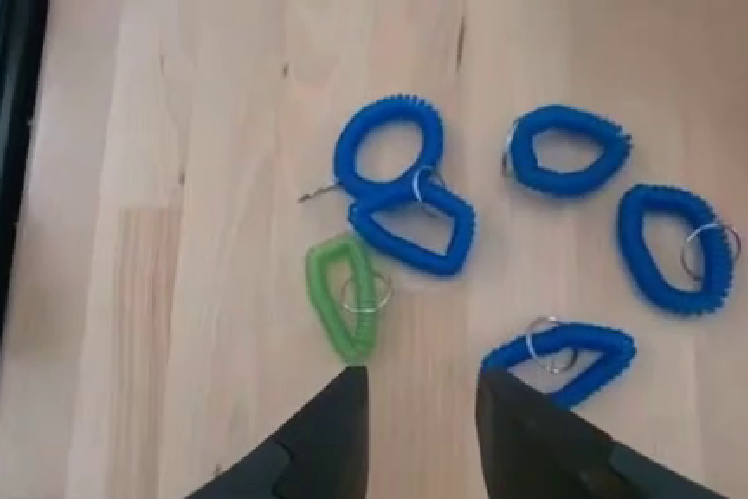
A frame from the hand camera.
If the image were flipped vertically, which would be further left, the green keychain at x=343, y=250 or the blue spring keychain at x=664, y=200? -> The green keychain.
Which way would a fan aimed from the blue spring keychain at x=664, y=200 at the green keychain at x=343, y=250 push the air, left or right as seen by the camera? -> Left.
